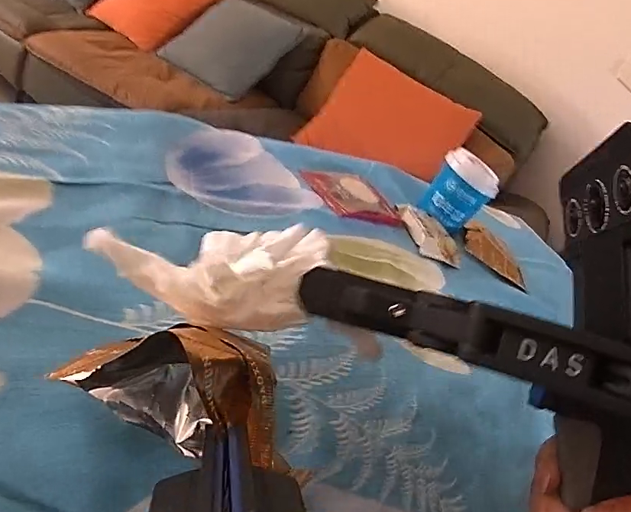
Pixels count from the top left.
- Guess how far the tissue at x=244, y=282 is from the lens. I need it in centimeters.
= 15.8
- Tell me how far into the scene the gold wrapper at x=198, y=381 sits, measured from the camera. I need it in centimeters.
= 11.0
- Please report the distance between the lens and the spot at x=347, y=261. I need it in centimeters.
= 31.1
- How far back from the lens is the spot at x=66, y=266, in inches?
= 7.3
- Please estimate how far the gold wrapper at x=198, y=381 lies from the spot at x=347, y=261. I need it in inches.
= 8.2
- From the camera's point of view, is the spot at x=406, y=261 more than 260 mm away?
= yes
